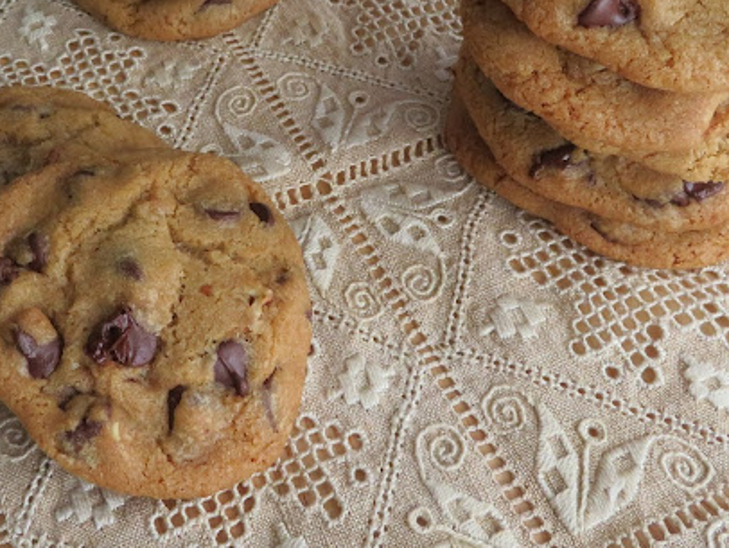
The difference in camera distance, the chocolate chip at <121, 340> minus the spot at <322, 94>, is -87 millimetres.
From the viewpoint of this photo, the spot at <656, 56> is 342 millimetres away.
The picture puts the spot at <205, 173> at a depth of 371 millimetres.
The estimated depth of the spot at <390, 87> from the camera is 425 millimetres.
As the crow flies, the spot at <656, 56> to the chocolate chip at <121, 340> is 126 millimetres.
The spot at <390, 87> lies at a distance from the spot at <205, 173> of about 73 millimetres.
